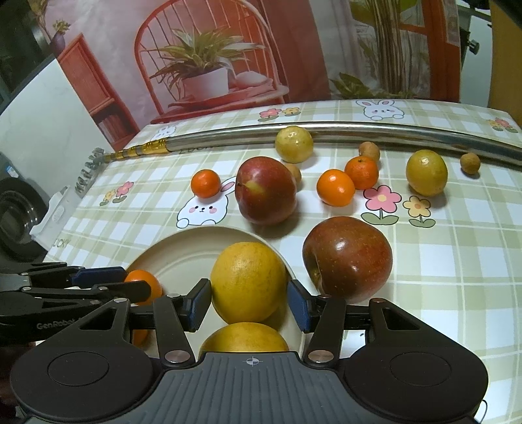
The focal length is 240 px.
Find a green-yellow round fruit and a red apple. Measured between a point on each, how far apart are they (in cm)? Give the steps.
Green-yellow round fruit: at (249, 280), depth ≈ 13.2 cm
Red apple: at (265, 184), depth ≈ 22.0 cm
Difference across the image ≈ 7.0 cm
Depth difference = 22.0 − 13.2 = 8.8 cm
Distance = √(difference across the image² + depth difference²) = √(7.0² + 8.8²) = 11.2 cm
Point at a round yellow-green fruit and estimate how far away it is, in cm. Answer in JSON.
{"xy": [294, 142], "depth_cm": 28.2}
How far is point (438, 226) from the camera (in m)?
0.185
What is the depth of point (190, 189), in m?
0.339
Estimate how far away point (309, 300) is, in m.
0.099
